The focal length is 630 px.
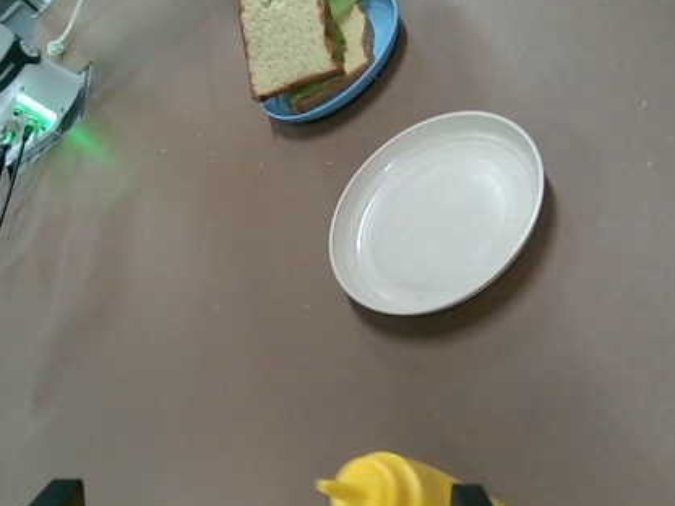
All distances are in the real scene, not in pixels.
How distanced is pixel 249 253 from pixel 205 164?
0.655 feet

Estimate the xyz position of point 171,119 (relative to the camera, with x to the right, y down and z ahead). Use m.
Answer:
(-0.251, -0.201, 0.941)

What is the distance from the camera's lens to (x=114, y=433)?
658 millimetres

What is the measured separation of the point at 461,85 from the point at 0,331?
0.75 meters

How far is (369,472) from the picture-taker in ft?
1.04

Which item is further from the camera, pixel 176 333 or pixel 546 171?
pixel 176 333

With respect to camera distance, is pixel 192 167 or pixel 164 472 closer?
pixel 164 472

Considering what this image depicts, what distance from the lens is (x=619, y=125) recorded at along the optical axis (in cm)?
50.0

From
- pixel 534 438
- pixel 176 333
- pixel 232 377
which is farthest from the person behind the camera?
pixel 176 333

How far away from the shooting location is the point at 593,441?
394mm

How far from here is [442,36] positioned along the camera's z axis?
67.7 centimetres

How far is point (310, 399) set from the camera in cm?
53.3

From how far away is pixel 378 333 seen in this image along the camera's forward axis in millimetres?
528

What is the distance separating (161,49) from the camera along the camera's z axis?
1.10 meters

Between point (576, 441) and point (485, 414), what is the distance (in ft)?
0.21

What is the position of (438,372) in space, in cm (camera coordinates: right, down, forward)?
(7.7, 9.1, 47.9)

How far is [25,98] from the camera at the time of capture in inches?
45.11

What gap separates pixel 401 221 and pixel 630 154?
191mm

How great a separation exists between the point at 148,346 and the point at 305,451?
10.67 inches

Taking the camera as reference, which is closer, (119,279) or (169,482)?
(169,482)

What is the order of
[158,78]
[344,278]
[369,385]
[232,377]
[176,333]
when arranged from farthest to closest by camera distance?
[158,78] → [176,333] → [232,377] → [344,278] → [369,385]

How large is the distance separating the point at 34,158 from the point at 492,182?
97.5cm

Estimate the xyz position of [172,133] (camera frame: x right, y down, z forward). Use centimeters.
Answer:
(-24.2, -17.5, 91.7)
